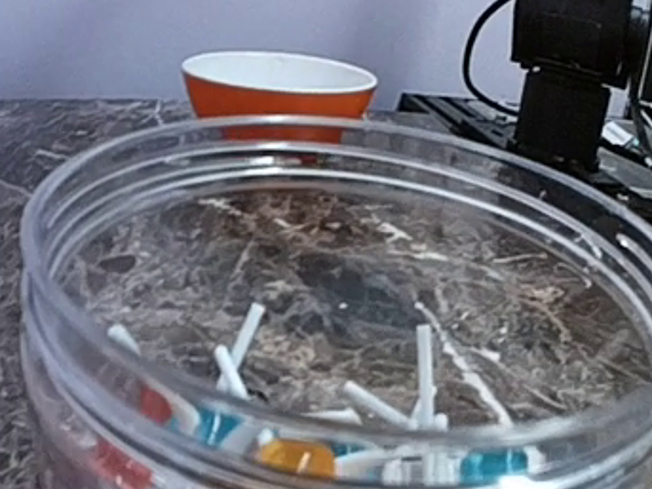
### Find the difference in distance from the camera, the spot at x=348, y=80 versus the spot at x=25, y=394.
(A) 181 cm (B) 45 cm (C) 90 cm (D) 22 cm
D

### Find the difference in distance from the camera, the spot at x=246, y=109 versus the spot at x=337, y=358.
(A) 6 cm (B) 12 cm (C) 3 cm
B

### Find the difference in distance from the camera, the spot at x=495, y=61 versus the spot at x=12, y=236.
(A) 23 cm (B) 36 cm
B

